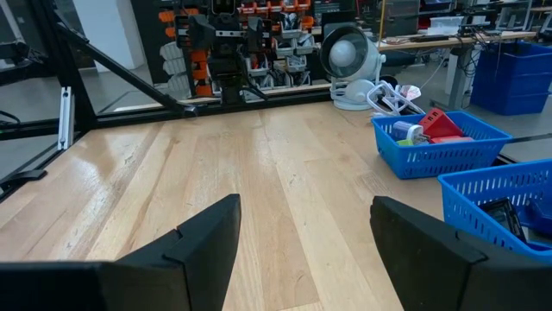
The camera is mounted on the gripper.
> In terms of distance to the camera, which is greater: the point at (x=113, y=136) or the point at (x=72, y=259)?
the point at (x=113, y=136)
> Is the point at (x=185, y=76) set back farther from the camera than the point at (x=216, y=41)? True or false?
true
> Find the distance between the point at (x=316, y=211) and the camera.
about 351 mm
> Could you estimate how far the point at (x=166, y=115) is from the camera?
about 704 mm
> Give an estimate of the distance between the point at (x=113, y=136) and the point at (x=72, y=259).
about 398 mm
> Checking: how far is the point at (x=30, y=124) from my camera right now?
about 693 mm
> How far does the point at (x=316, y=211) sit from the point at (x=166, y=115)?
about 512 mm
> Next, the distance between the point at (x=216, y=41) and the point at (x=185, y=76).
about 2408 mm
